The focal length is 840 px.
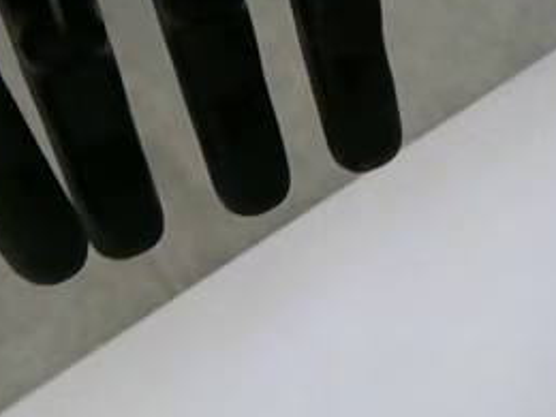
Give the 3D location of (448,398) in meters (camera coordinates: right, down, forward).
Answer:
(0.074, 0.083, 0.357)

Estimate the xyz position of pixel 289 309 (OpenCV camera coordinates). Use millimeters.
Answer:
(8, 65, 538)

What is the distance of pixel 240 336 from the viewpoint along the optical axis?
1.745 ft

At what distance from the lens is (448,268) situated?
49.2 cm

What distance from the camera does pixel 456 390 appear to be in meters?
0.36

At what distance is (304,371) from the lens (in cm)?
44.2

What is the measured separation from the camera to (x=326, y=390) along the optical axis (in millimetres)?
413

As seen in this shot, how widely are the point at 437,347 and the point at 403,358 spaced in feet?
0.06

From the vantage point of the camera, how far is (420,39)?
790mm

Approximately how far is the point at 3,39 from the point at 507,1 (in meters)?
0.47

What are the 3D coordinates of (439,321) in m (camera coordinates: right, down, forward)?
(0.084, 0.059, 0.430)

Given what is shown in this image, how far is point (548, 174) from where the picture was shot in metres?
0.57

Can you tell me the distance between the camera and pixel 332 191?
754mm

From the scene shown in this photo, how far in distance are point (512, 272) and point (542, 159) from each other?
171 millimetres

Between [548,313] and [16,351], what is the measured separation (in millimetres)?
415

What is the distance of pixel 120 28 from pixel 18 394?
29.2cm

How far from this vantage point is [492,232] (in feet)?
1.70
